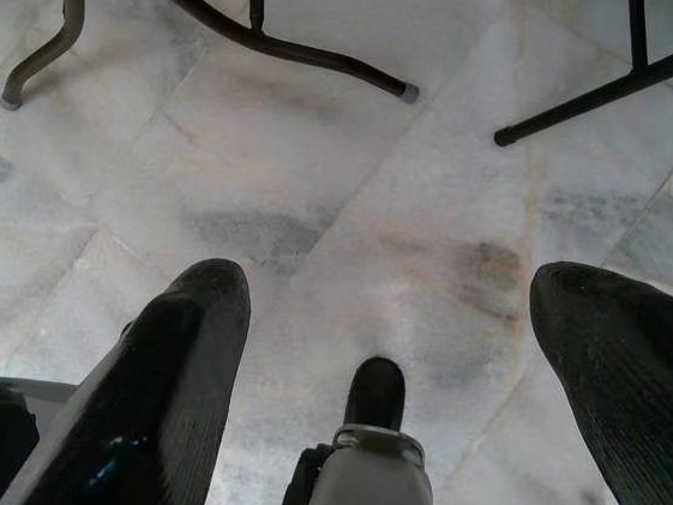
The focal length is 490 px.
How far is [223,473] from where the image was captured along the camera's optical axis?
643mm

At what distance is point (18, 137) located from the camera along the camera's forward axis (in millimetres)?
746

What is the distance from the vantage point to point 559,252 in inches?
26.09

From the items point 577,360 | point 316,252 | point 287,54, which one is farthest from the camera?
point 316,252

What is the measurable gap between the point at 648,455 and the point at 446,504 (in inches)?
25.06

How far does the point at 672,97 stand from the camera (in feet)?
2.247

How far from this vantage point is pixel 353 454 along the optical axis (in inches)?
11.71

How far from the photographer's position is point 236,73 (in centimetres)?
73.0

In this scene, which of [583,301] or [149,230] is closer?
[583,301]

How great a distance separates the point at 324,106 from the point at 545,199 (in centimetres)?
33.8

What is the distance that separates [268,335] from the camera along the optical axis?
0.667 metres

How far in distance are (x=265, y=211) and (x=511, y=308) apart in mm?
362

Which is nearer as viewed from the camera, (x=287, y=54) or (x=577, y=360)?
(x=577, y=360)

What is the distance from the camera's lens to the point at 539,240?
66.5 centimetres

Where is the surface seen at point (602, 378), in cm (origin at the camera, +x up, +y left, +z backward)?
(-2.0, -4.1, -7.7)

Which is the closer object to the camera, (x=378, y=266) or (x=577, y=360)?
(x=577, y=360)

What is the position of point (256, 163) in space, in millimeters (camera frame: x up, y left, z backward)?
(130, 118, -706)

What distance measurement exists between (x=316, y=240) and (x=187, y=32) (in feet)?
1.290

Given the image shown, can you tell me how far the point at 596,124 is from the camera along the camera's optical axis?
2.246 feet

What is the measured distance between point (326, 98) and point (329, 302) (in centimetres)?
30.0

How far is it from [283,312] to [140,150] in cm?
33.1

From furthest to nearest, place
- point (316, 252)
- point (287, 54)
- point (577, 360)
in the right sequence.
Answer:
point (316, 252), point (287, 54), point (577, 360)

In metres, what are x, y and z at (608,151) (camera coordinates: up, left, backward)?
(0.139, -0.375, -0.679)
